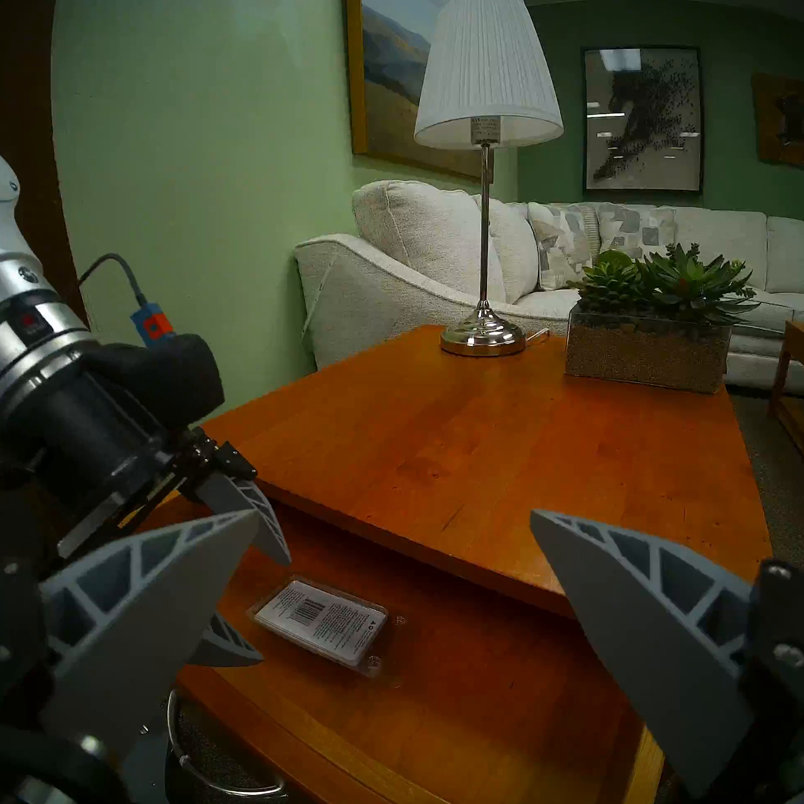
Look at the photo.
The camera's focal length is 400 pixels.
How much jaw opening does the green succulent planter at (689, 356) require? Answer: ~8.6 cm
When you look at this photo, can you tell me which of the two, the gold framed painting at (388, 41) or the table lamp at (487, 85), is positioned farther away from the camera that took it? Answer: the gold framed painting
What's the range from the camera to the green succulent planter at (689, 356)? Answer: ~46.6 cm
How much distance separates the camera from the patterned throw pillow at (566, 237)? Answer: ~197.5 cm
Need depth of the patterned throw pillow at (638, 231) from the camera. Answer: ~216.0 cm
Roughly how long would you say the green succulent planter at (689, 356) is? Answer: ~20.0 cm
